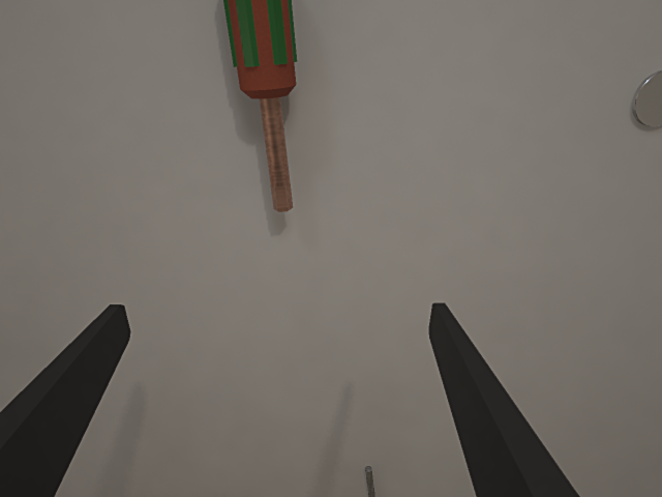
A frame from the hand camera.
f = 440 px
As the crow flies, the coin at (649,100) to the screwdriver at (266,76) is fourteen centimetres.
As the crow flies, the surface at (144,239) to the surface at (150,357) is six centimetres.
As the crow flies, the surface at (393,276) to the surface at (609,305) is ten centimetres.
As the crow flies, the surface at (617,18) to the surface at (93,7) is eighteen centimetres.
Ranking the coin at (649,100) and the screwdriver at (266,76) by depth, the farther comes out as the coin.
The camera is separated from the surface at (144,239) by eighteen centimetres.
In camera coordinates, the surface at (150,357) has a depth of twenty centimetres.
